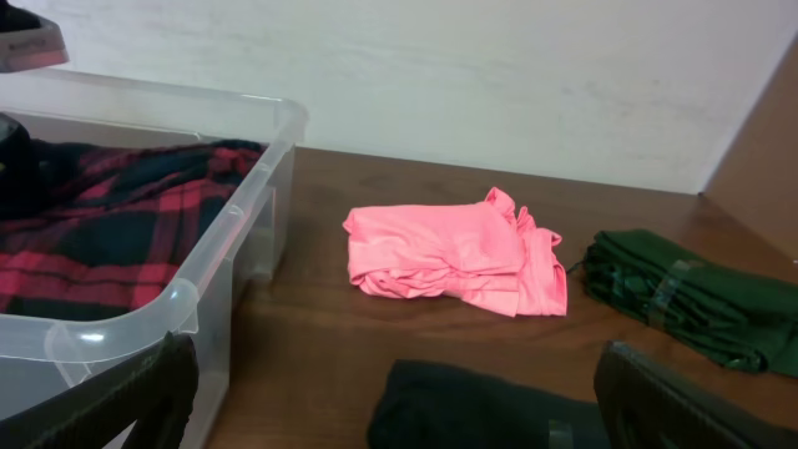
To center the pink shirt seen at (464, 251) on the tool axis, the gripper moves 0.060m to the right and 0.101m down.
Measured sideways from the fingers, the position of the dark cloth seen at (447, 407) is 0.031m to the right.
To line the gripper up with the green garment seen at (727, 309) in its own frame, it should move 0.271m to the right and 0.131m down.
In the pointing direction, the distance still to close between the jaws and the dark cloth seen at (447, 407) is 0.108m.
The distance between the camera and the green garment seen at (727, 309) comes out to 0.329m.
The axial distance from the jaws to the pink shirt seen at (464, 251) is 0.245m.
